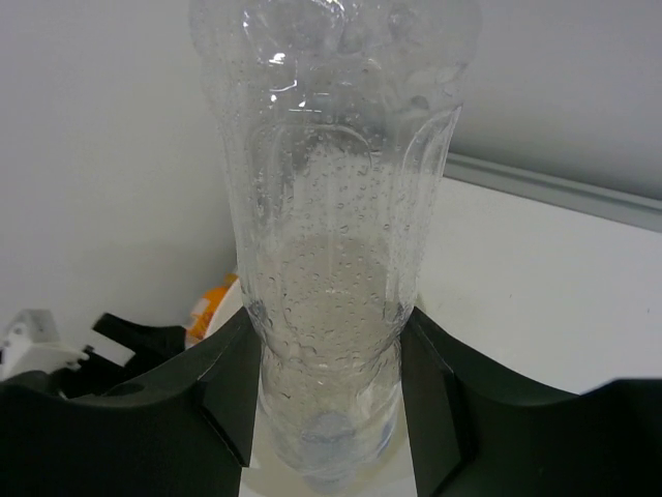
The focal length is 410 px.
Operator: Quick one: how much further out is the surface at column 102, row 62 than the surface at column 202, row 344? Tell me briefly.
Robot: 43.8 centimeters, approximately.
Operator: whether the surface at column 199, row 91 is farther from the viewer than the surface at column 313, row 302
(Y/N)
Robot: Y
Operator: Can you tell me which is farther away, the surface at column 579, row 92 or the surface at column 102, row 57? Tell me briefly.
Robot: The surface at column 102, row 57, I'd say.
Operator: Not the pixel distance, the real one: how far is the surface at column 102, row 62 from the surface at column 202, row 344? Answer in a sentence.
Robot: It comes to 59.1 centimeters.
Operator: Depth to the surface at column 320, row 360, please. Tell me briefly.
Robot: Somewhere near 13.2 centimeters.
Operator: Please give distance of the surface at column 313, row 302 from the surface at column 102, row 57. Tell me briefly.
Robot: Roughly 58.7 centimeters in a straight line.
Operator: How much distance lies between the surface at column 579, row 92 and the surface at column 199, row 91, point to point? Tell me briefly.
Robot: Just about 54.0 centimeters.
